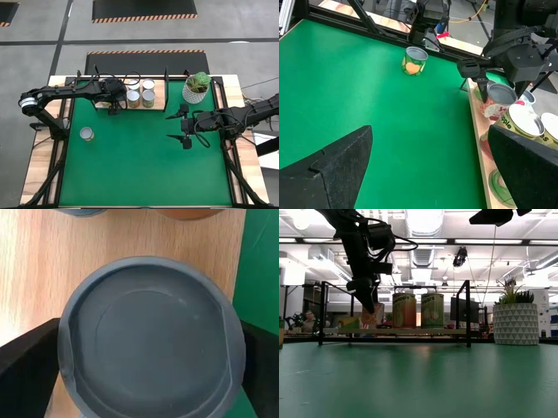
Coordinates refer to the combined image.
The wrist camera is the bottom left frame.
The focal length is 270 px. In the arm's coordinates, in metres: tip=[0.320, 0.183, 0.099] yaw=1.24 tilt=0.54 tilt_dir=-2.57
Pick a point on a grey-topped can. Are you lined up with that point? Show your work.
Grey-topped can: at (151, 342)
Going straight down, the gripper lands at: (146, 329)
Error right in the image ≈ 0.006 m
Error up in the image ≈ -0.002 m
Image right, in the arm's axes = (cos(yaw), sin(yaw)) = (cos(1.24), sin(1.24)) = (0.325, 0.946)
Image up, in the arm's axes = (-sin(yaw), cos(yaw)) = (-0.946, 0.325)
Move = error right · image right + error up · image up = 0.006 · (0.325, 0.946) + (-0.002) · (-0.946, 0.325) = (0.004, 0.005) m
Target = tip + move = (0.320, 0.183) + (0.004, 0.005) = (0.324, 0.188) m
Length of the move = √(0.004² + 0.005²) = 0.006 m
Lined up (within 0.02 m)? 0.006 < 0.02, so yes
